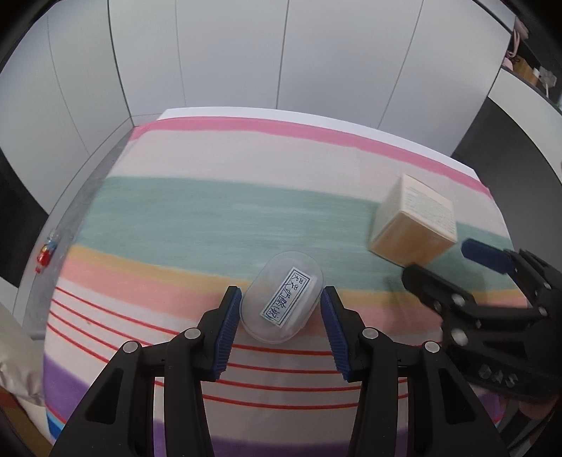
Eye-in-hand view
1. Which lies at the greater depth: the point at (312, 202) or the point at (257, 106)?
point at (257, 106)
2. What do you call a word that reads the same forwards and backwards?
A palindrome
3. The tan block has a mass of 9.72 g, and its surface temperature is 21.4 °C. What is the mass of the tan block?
9.72 g
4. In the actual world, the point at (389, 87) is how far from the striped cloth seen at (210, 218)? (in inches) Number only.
35.2
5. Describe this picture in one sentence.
A black two-fingered gripper is at a pale rounded object with a black-and-white patterned label on a striped surface, while another dark robotic hand on the right is by a small tan block.
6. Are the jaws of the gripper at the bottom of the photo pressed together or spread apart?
They are spread apart, with a pale rounded object between them.
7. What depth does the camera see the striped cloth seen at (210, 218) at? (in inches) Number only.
6.2
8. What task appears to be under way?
Grasping small objects on a table
